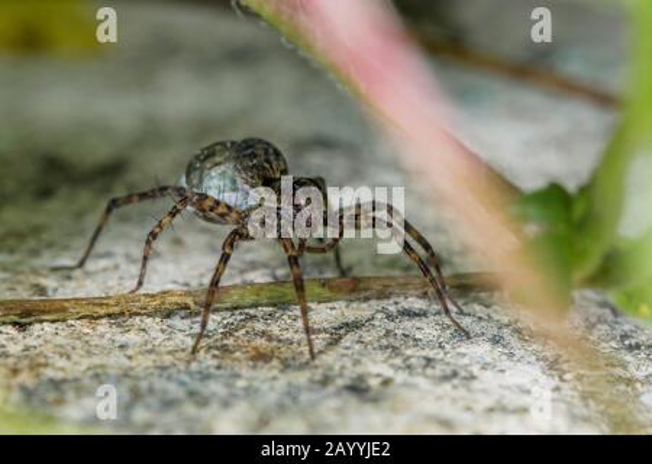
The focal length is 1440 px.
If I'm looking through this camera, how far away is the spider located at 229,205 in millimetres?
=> 73 mm
